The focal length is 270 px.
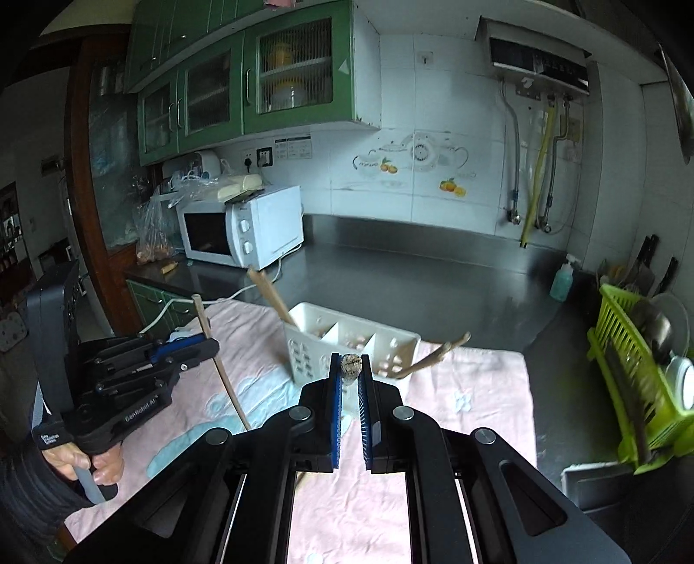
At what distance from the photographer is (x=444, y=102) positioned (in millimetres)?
709

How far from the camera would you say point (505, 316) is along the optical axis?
643 mm

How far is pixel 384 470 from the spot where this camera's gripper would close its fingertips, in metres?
0.066

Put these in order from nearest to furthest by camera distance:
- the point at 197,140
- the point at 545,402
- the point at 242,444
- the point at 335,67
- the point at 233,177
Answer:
the point at 242,444 < the point at 545,402 < the point at 335,67 < the point at 197,140 < the point at 233,177

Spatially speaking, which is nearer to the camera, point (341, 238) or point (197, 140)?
point (197, 140)

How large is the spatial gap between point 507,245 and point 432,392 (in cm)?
72.6

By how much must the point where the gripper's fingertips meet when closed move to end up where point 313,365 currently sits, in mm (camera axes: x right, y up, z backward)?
(-50, -69, -258)

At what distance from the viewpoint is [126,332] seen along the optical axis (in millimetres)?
1029

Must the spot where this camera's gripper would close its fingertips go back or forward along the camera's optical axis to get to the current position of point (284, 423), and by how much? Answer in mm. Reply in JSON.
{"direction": "back", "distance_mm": 57}

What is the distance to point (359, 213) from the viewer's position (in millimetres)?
1036

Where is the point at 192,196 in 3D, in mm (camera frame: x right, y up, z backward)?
(-579, 371, -841)

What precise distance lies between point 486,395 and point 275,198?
83.9 cm

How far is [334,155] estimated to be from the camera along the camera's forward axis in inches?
37.18

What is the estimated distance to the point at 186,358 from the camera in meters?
0.179

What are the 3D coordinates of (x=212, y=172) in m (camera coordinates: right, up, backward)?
(-0.609, 0.558, -1.015)

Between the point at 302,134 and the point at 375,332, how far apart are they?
36.43 inches

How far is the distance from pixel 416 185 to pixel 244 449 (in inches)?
39.19

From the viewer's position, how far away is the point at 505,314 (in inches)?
25.65

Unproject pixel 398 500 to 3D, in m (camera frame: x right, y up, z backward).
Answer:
(0.069, -0.268, -0.269)

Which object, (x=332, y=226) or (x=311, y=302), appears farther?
(x=332, y=226)

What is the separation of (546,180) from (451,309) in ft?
2.008

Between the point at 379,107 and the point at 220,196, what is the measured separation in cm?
64.8

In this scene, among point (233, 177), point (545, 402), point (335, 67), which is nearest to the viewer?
point (545, 402)

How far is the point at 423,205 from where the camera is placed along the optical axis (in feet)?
3.060

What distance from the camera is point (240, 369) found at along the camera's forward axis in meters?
0.479

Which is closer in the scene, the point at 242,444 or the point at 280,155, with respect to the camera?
the point at 242,444

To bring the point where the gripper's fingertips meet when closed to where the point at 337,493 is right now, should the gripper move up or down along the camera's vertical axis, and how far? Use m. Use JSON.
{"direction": "down", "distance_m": 0.225}
